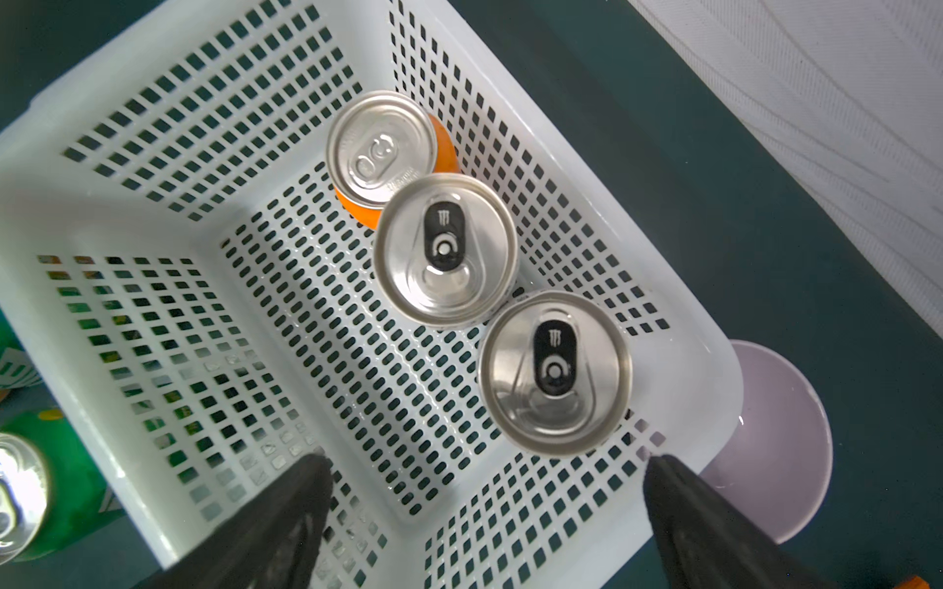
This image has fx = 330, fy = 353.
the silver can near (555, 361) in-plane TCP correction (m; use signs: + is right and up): +0.026, +0.013
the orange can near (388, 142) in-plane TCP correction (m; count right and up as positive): -0.046, +0.075
